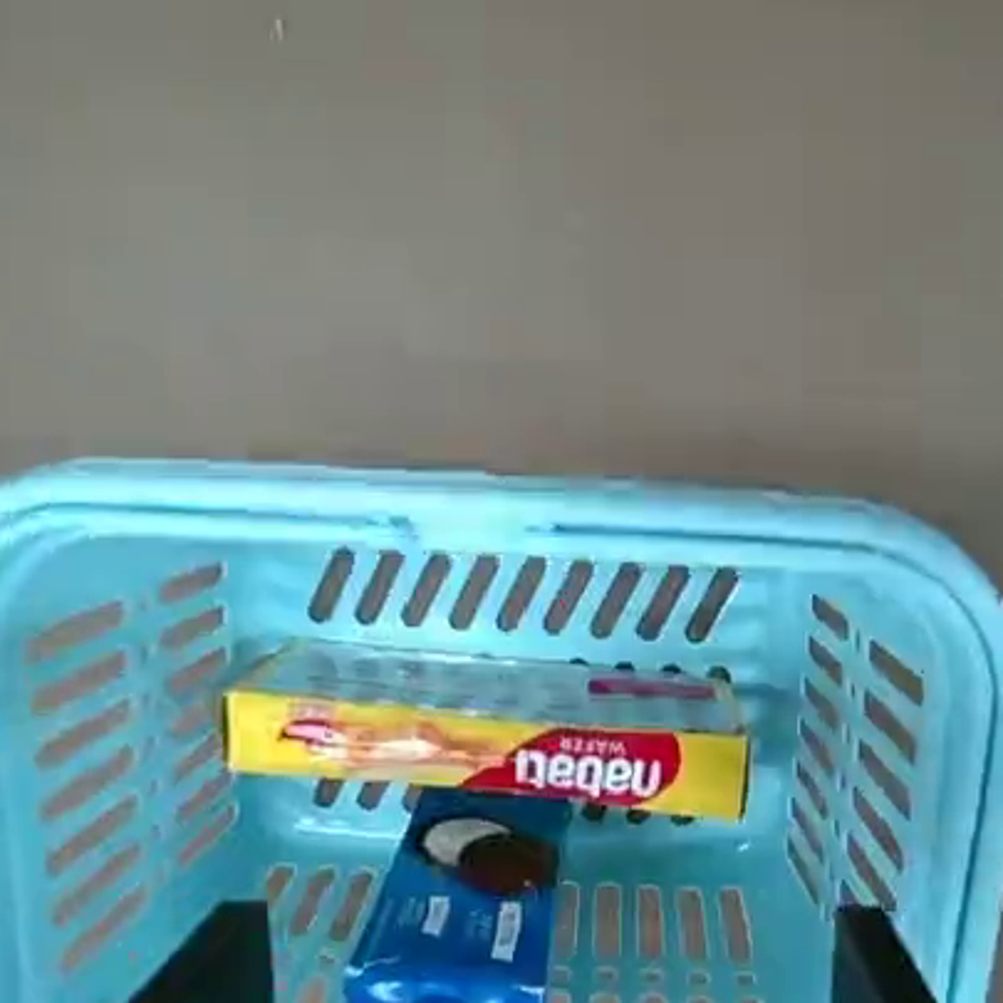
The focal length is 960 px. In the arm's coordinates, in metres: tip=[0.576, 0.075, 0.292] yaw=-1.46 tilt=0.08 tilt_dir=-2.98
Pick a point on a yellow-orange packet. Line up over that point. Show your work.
Yellow-orange packet: pixel (486, 736)
Going straight down, the gripper lands at: (598, 584)
Offset right in the picture ≈ -0.040 m
Offset up in the picture ≈ -0.039 m
Picture right, in the arm's axes = (cos(yaw), sin(yaw)) = (cos(-1.46), sin(-1.46)) = (0.111, -0.994)
Picture up, in the arm's axes = (-sin(yaw), cos(yaw)) = (0.994, 0.111)
Move = offset right × picture right + offset up × picture up = -0.040 × (0.111, -0.994) + (-0.039) × (0.994, 0.111) = (-0.043, 0.035) m
New position = tip + move = (0.576, 0.075) + (-0.043, 0.035) = (0.533, 0.110) m
Distance to move = √((-0.043)² + 0.035²) = 0.055 m
Lined up to begin with (within 0.02 m)? 0.055 ≥ 0.02, so no
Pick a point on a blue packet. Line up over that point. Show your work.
Blue packet: pixel (444, 967)
Going straight down, the gripper lands at: (598, 584)
Offset right in the picture ≈ -0.045 m
Offset up in the picture ≈ -0.089 m
Picture right, in the arm's axes = (cos(yaw), sin(yaw)) = (cos(-1.46), sin(-1.46)) = (0.111, -0.994)
Picture up, in the arm's axes = (-sin(yaw), cos(yaw)) = (0.994, 0.111)
Move = offset right × picture right + offset up × picture up = -0.045 × (0.111, -0.994) + (-0.089) × (0.994, 0.111) = (-0.093, 0.035) m
New position = tip + move = (0.576, 0.075) + (-0.093, 0.035) = (0.483, 0.110) m
Distance to move = √((-0.093)² + 0.035²) = 0.099 m
Lined up to begin with (within 0.02 m)? 0.099 ≥ 0.02, so no
